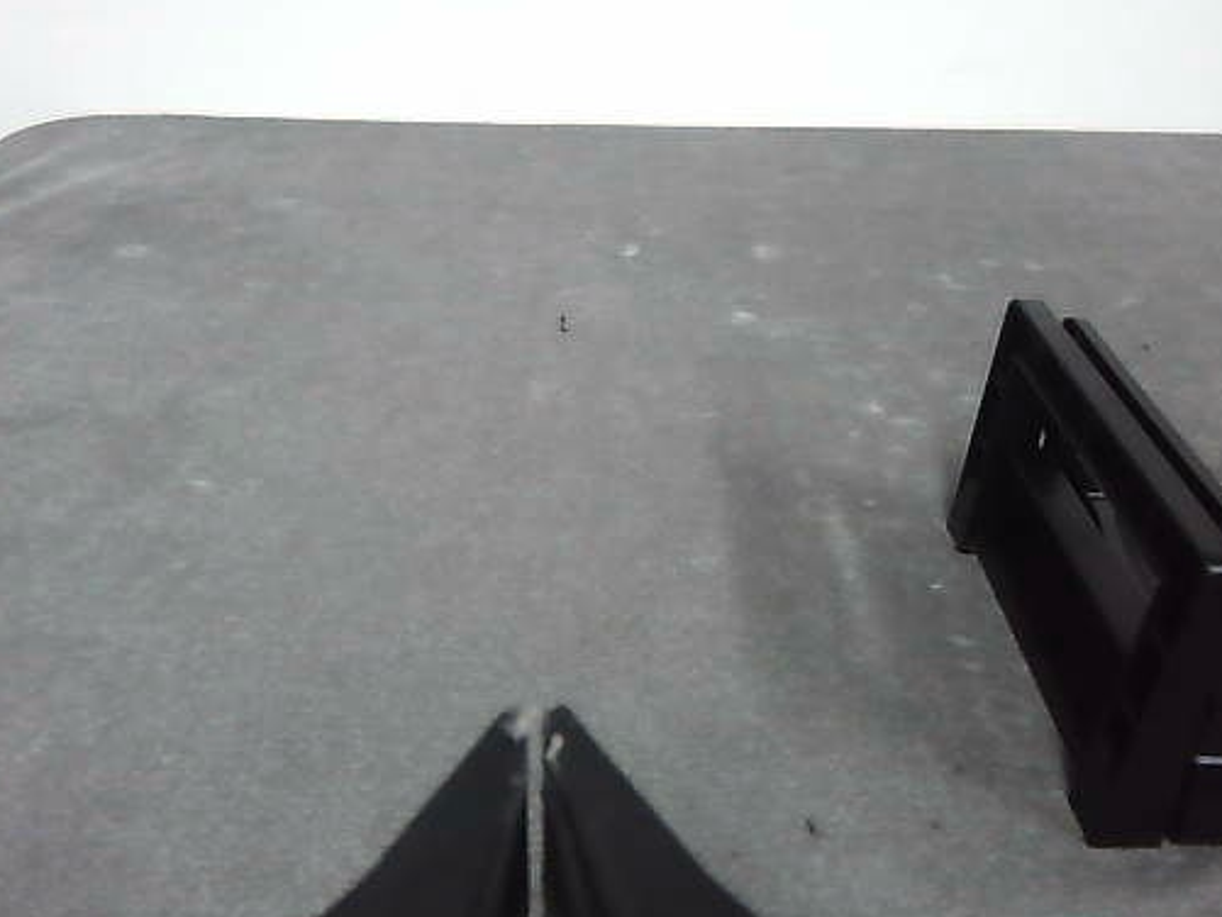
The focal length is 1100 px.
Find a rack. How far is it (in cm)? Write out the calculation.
Position in the image: (1128, 601)
Endpoints: (1121, 367), (1121, 847)
Size in pixels = 847 - 367 = 480 px
Real size ≈ 11.1 cm
Distance = focal length * real size / size in pixels = 1100 * 11.1 / 480 = 25.4 cm
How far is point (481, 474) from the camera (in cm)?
37.5
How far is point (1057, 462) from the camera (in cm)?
28.4
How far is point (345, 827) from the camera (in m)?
0.255
